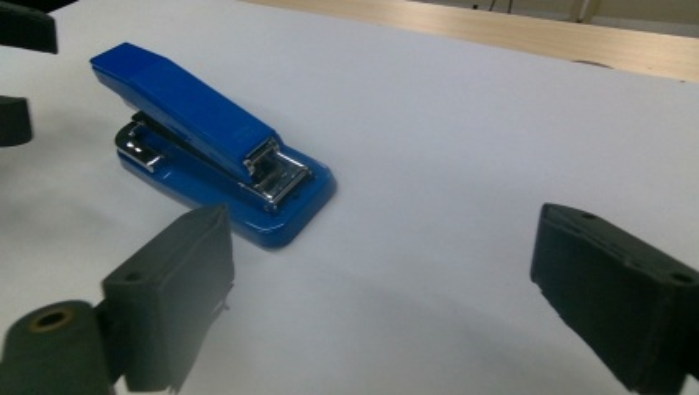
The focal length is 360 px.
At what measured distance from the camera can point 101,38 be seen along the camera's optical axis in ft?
1.13

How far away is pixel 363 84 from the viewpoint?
235 millimetres

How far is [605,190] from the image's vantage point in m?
0.16

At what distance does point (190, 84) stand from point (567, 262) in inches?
6.34

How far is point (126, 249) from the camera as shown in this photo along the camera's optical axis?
16.8cm

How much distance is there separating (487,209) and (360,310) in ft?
0.23

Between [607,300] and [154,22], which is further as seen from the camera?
[154,22]

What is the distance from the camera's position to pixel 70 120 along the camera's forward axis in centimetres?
25.2

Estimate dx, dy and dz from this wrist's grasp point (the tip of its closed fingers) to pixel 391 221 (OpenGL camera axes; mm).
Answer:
(10, -4, -48)

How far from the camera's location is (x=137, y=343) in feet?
0.20

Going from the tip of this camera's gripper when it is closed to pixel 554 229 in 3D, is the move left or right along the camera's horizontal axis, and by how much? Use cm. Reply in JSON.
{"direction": "right", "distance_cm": 4.1}

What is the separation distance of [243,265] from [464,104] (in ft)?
0.49

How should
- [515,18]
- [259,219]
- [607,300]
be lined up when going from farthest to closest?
[515,18]
[259,219]
[607,300]

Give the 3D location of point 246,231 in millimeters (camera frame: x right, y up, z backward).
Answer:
(-45, -15, -158)

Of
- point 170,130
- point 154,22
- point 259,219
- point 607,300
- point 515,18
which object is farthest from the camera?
point 154,22

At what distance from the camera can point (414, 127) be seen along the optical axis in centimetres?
20.1

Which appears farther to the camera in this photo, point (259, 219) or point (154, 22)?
point (154, 22)

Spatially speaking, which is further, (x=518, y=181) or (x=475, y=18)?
(x=475, y=18)

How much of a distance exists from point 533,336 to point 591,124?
0.12m

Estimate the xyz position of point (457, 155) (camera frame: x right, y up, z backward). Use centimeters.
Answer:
(5.5, 2.1, -18.2)

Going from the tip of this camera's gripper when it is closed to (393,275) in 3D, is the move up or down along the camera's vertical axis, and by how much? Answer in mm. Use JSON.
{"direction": "down", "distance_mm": 25}

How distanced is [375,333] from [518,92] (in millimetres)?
164

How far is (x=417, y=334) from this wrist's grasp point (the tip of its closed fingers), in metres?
0.05

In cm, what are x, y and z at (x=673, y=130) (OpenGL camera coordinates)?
(16.0, 3.3, -17.6)

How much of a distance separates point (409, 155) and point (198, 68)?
0.19m

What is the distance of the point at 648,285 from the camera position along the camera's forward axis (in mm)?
63

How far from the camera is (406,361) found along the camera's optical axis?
0.399 ft
